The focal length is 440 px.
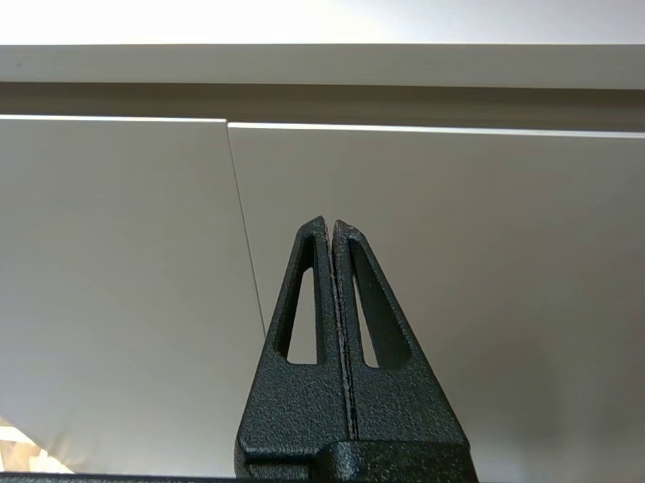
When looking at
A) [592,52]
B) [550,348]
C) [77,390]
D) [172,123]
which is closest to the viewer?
[592,52]

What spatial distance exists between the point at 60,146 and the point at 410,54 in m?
0.24

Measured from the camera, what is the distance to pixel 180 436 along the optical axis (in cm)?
66.6

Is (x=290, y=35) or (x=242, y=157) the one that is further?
(x=242, y=157)

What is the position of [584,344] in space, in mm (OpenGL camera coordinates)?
(231, -92, -398)

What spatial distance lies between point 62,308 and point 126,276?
0.372 feet

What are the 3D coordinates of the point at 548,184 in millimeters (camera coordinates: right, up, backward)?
(144, 36, -287)

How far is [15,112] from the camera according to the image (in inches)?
11.35

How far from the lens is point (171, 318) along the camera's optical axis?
0.43m

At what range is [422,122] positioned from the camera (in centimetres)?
27.2

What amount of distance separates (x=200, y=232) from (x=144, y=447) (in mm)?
557

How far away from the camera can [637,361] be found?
408mm

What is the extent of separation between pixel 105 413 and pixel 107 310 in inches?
11.30

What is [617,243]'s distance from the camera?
1.030ft

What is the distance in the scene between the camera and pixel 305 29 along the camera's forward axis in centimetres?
25.3

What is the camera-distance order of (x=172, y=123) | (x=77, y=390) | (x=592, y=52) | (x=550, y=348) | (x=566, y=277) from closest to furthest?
(x=592, y=52) → (x=172, y=123) → (x=566, y=277) → (x=550, y=348) → (x=77, y=390)

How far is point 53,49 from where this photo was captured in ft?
0.84

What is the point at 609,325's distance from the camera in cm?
37.6

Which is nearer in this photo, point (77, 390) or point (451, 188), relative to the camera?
point (451, 188)

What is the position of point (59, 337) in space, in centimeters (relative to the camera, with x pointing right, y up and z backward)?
(-30.8, -11.2, -48.7)

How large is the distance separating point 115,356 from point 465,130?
0.46 metres

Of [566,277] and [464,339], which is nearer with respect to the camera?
[566,277]

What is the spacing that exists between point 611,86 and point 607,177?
0.193ft
